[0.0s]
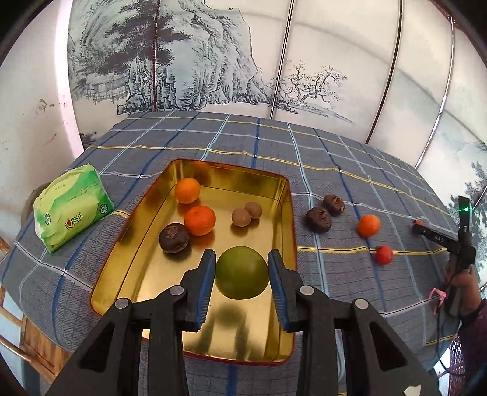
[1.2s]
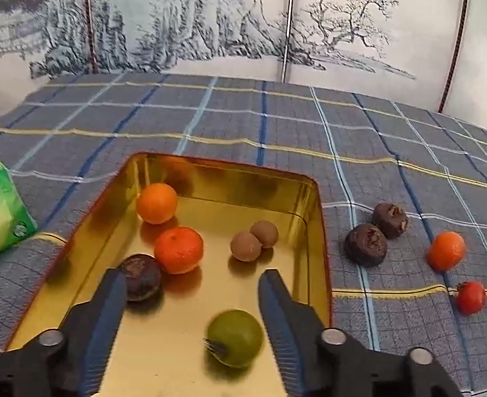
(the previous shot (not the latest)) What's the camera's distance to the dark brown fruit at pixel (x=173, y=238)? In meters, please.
0.199
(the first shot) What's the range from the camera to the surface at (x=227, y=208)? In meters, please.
0.275
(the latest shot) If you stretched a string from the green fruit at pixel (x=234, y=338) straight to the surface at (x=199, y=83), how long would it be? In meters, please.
0.536
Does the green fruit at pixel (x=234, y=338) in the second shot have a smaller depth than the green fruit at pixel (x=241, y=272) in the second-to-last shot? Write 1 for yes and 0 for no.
0
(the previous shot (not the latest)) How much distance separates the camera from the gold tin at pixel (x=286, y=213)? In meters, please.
0.238
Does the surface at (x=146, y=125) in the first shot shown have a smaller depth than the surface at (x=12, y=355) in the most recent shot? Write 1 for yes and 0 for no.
0
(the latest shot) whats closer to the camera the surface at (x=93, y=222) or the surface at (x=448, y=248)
surface at (x=93, y=222)
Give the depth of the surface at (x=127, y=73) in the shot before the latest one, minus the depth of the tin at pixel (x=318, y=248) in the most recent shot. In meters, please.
0.275
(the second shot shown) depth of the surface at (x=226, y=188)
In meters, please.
0.305
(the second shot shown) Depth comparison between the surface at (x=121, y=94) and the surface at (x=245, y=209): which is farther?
surface at (x=121, y=94)
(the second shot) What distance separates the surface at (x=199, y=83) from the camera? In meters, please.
0.603
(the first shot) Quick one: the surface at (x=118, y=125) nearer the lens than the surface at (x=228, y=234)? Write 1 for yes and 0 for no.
0
